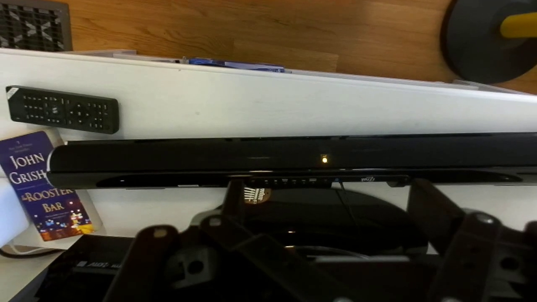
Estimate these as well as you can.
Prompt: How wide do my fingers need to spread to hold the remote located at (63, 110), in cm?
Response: Maybe 5.6 cm.

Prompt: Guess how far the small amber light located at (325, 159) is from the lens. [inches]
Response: Estimated at 16.9 in.

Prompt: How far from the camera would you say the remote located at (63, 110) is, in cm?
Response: 47.7 cm from the camera.

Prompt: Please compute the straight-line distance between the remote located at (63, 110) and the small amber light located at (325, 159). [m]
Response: Just about 0.407 m.

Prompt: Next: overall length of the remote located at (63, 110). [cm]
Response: It's 16.7 cm long.

